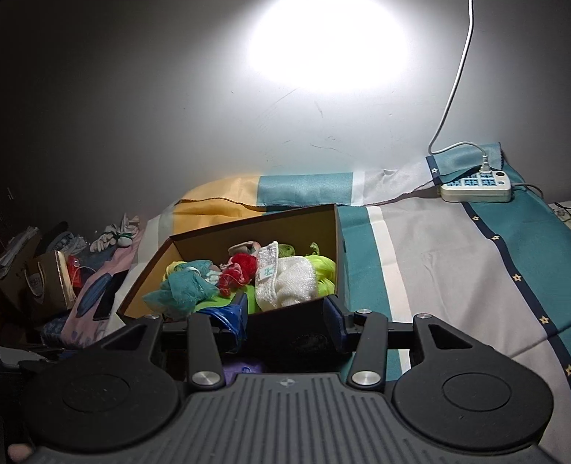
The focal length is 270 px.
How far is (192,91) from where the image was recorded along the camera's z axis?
0.610 metres

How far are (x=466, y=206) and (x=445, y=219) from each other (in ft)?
0.229

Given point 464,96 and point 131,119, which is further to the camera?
point 131,119

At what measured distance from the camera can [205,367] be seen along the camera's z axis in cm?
6.0

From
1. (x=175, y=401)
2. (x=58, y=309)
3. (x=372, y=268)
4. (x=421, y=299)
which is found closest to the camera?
(x=175, y=401)

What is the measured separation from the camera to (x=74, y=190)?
84.9 centimetres

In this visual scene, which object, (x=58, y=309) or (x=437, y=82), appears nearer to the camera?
(x=437, y=82)

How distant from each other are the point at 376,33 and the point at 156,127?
24.67 inches

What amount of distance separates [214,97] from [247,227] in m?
0.378

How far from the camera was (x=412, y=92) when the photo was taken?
0.528 meters

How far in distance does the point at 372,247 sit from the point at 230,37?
575 millimetres

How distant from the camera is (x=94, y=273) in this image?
0.697m

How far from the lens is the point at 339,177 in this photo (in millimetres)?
639

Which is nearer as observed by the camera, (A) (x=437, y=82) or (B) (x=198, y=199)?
(A) (x=437, y=82)

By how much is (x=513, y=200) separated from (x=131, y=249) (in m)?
1.065

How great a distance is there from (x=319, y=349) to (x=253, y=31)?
25.72 inches

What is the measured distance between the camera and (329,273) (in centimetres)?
38.8

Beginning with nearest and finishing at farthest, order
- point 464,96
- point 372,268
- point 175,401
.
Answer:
point 175,401 < point 372,268 < point 464,96

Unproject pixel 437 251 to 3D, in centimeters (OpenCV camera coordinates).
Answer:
(25.2, 3.2, 40.5)

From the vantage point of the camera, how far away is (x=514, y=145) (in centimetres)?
51.5

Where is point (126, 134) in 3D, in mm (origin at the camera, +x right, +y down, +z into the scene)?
(-488, -298, 698)

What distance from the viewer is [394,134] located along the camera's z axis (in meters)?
0.591

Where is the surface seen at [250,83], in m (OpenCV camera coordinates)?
(-0.085, -0.355, 0.584)
